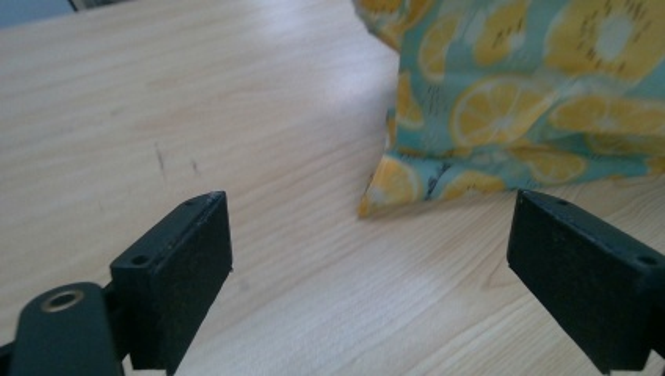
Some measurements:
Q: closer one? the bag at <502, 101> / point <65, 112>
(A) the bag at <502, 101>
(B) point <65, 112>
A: A
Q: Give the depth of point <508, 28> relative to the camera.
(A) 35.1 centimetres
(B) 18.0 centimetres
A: B
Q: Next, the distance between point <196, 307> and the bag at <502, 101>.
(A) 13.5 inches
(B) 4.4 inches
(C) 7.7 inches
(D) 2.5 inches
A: C
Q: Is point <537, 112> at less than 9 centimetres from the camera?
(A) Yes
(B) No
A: B
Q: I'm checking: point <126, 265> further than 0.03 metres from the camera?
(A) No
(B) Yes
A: B
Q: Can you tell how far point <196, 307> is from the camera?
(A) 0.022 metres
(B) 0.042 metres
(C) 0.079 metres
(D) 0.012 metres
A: C
